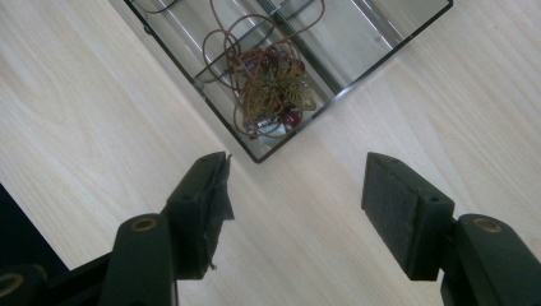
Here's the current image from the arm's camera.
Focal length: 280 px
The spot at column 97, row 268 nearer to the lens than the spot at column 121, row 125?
yes
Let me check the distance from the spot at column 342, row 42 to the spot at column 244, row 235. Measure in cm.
approximately 14.1 cm
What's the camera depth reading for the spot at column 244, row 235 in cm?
approximately 18.3 cm
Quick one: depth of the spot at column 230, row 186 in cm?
approximately 18.4 cm
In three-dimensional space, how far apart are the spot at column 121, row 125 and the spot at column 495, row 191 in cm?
approximately 24.9 cm
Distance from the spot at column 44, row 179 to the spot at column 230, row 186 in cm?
approximately 13.2 cm
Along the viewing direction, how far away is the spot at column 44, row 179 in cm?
approximately 19.2 cm
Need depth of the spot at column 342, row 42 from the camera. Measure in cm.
approximately 17.8 cm
